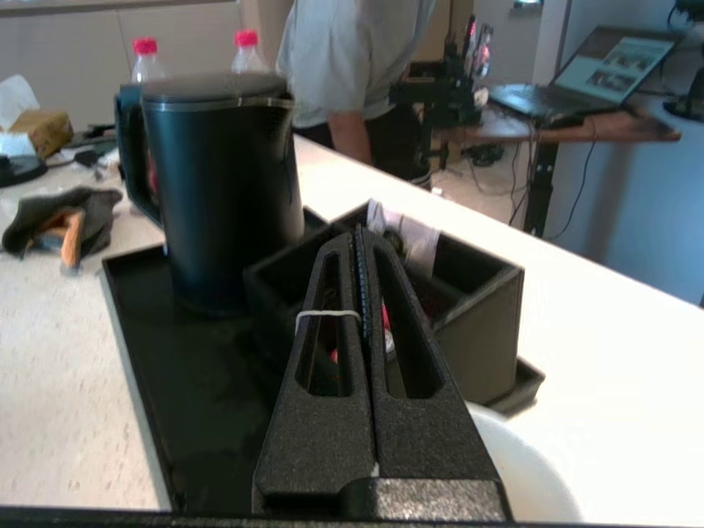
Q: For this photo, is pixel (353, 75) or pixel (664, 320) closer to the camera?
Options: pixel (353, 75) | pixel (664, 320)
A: pixel (664, 320)
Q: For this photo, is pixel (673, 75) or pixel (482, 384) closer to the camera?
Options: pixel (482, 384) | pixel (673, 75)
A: pixel (482, 384)
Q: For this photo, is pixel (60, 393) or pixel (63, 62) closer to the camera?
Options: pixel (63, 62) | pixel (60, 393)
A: pixel (60, 393)
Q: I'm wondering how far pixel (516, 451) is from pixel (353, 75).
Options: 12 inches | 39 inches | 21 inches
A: 39 inches
